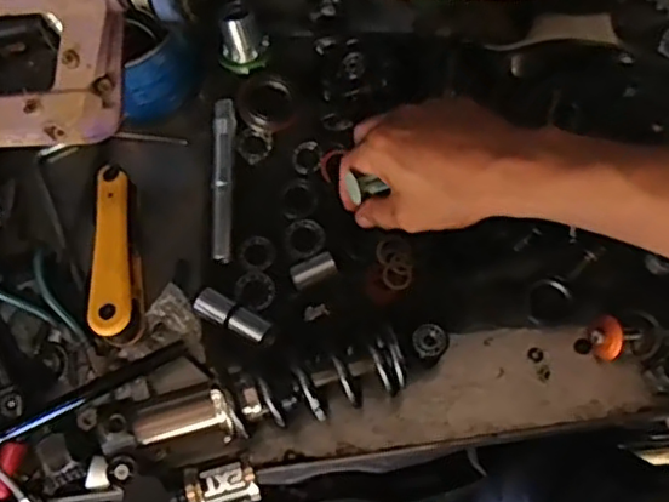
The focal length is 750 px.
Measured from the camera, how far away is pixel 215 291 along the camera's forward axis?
53.6 centimetres

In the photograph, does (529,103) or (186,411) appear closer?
(186,411)

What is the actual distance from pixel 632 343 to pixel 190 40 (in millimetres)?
390

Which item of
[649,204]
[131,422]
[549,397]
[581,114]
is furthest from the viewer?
[581,114]

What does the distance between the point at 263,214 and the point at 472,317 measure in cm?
17.2

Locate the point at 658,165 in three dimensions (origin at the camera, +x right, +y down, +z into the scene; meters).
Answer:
(0.177, -0.047, 0.415)

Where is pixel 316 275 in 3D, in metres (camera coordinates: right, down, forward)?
(-0.013, 0.018, 0.537)

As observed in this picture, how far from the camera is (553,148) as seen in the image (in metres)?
0.436

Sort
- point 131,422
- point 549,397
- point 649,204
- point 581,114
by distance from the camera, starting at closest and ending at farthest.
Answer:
point 649,204
point 131,422
point 549,397
point 581,114

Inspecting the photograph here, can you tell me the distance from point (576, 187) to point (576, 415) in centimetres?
17.1

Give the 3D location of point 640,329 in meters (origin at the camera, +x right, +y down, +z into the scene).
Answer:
(0.208, 0.053, 0.519)

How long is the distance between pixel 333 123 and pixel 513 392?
240mm

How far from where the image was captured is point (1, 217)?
0.556 m

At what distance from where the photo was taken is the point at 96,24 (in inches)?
9.66

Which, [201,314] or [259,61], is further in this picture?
[259,61]

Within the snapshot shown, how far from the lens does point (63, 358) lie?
0.523 m

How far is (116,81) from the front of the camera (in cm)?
26.0

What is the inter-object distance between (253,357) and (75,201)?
192 millimetres

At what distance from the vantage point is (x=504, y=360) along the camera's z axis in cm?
52.7

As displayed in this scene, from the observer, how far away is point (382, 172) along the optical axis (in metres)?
0.483

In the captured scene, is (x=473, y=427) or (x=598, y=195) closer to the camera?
(x=598, y=195)

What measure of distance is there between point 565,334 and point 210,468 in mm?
259

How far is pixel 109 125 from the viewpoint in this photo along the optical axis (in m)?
0.265
